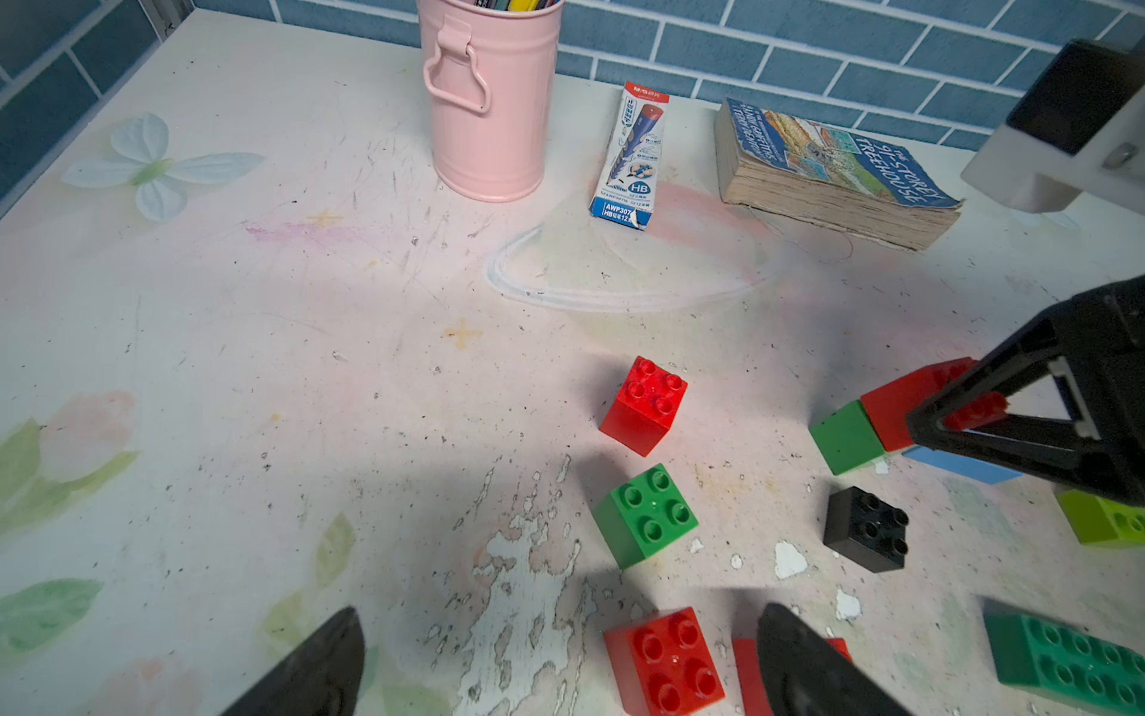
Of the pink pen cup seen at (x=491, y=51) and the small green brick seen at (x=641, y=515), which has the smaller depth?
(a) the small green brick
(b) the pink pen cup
a
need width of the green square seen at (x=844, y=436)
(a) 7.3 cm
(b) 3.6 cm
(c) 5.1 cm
b
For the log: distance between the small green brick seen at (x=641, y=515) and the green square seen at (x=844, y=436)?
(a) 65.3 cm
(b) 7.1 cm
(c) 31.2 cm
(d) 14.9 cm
d
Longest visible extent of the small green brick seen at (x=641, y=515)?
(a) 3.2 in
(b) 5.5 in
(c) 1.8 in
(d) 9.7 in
c
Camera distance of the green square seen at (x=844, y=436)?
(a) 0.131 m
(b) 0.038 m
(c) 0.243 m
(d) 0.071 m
c
